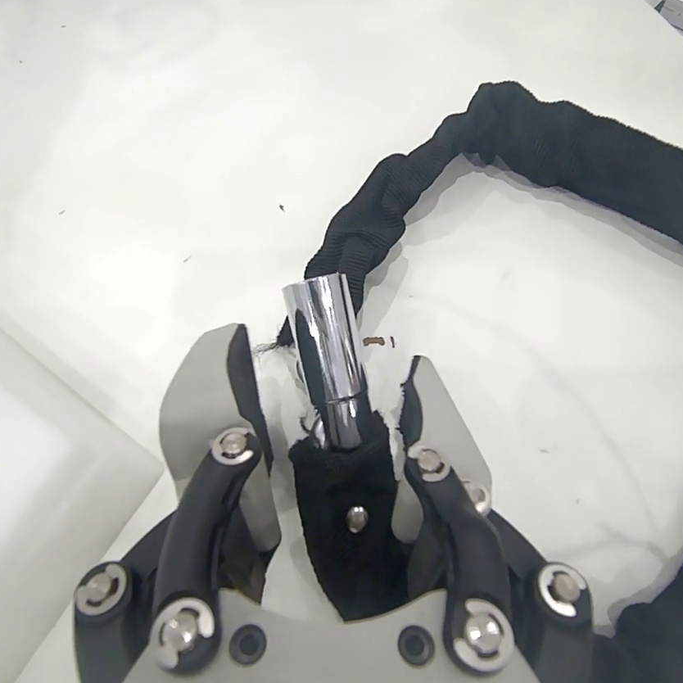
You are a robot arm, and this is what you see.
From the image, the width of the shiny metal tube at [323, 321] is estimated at 1.7 cm.
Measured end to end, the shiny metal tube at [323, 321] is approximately 4.8 cm.
